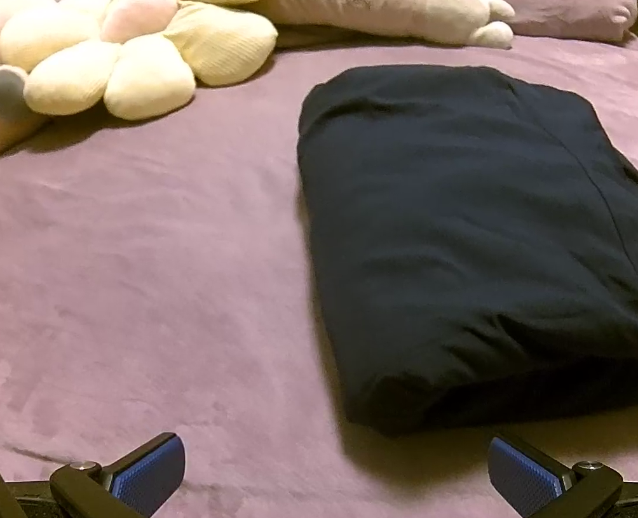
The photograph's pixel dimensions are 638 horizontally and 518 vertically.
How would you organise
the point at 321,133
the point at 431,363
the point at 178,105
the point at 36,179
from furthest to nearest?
the point at 178,105 > the point at 36,179 > the point at 321,133 > the point at 431,363

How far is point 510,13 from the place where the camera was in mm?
767

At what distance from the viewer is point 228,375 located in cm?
31.9

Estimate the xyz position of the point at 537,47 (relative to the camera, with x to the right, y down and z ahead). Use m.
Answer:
(0.399, -0.409, 0.762)

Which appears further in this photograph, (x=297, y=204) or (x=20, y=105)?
(x=20, y=105)

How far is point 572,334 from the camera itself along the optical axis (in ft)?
0.659

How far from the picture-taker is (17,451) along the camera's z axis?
11.25 inches

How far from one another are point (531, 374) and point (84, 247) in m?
0.424

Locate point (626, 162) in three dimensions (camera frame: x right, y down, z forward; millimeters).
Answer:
(250, -88, 327)

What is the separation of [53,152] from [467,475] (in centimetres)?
70.0

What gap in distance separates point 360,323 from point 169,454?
14.3 centimetres

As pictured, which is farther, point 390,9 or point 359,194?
point 390,9

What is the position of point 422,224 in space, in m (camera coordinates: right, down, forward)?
(0.058, -0.020, 0.265)

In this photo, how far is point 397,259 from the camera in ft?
0.842

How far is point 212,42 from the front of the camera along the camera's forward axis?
694mm

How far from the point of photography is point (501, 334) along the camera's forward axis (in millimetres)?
205

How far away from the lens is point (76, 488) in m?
0.076

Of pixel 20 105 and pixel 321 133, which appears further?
pixel 20 105

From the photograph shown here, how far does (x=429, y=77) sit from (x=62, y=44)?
636 millimetres

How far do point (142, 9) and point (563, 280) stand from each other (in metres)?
0.794

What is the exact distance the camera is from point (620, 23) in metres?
0.764

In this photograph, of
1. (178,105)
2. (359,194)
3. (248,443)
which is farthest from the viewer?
(178,105)

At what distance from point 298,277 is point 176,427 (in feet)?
0.502
